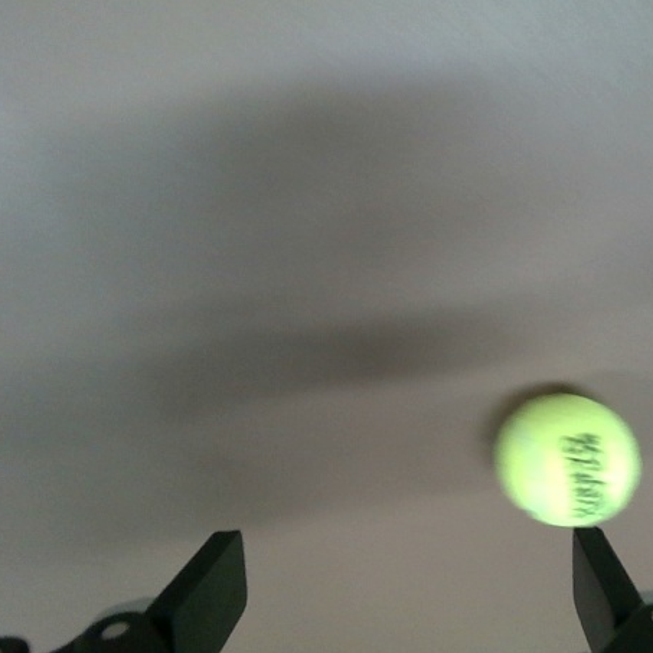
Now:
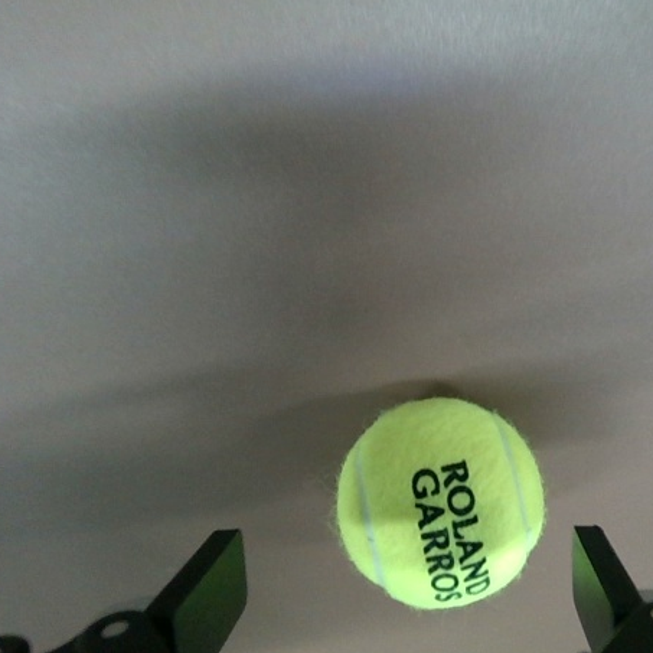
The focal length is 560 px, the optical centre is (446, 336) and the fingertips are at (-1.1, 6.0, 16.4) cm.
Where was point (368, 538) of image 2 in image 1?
[532, 478]
